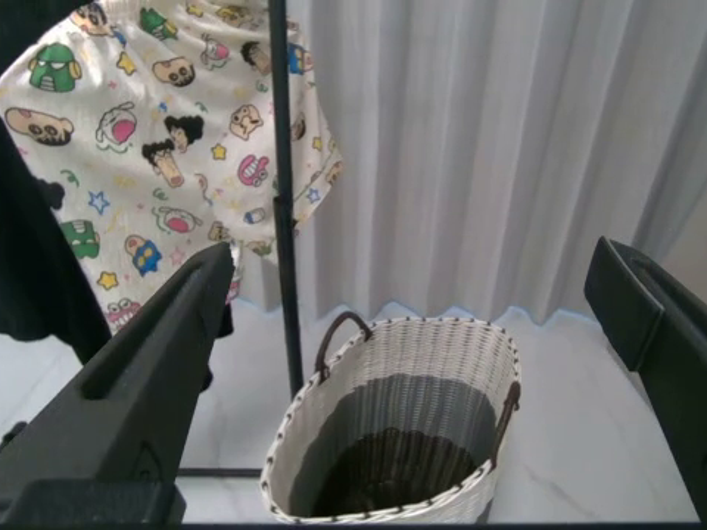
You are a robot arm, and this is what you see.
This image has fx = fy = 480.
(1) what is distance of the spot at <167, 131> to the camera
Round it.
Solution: approx. 58cm
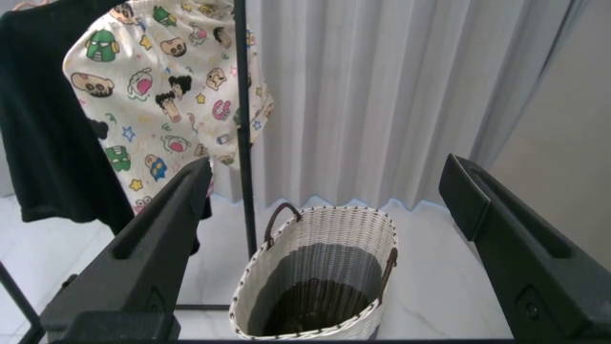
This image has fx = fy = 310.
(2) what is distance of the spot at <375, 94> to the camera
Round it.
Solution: approx. 135cm
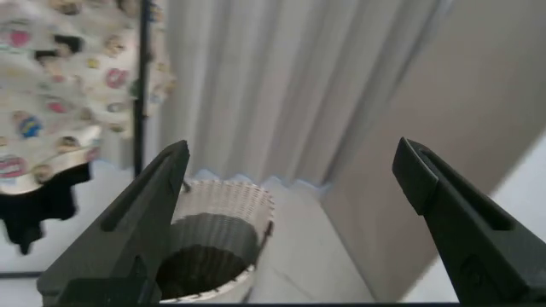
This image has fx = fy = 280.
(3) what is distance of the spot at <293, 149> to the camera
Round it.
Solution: approx. 162cm
